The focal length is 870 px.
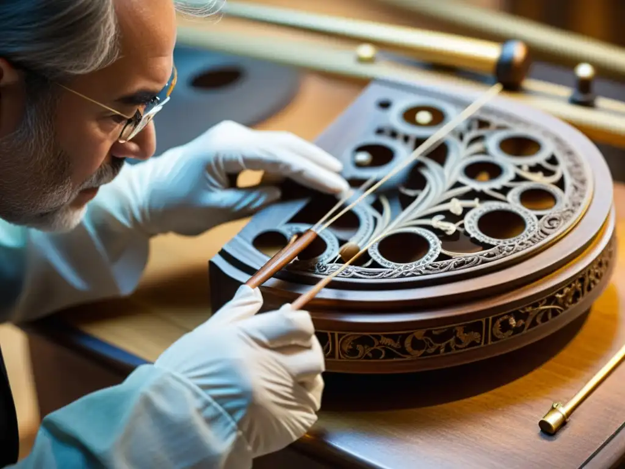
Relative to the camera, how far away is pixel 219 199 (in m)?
1.06

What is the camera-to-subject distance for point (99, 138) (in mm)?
850

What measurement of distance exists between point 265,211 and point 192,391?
27 centimetres

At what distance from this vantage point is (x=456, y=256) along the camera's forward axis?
898 millimetres

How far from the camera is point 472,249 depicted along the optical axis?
102 centimetres

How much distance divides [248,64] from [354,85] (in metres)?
0.33

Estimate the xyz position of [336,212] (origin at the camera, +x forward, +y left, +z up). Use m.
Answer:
(1.02, -0.03, 0.03)

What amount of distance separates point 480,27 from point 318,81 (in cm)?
32

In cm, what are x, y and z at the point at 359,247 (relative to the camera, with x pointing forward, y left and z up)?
(92, -5, -1)

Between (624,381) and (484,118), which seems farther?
(484,118)

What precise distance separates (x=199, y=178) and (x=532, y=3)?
1.26 meters

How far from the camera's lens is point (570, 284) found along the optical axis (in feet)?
2.96

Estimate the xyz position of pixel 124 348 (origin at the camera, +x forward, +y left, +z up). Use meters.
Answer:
(1.04, 0.22, -0.14)

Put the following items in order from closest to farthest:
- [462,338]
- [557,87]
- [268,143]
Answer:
1. [462,338]
2. [268,143]
3. [557,87]

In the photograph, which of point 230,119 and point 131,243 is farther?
point 230,119

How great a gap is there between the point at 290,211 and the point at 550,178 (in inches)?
11.9

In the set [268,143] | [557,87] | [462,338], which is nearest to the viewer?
[462,338]

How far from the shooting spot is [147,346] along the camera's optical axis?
1042mm

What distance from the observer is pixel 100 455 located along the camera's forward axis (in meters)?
0.78

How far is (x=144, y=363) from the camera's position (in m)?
1.02

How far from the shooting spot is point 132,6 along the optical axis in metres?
0.77

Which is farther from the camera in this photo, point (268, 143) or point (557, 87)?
point (557, 87)

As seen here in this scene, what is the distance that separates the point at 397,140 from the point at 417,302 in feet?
1.05
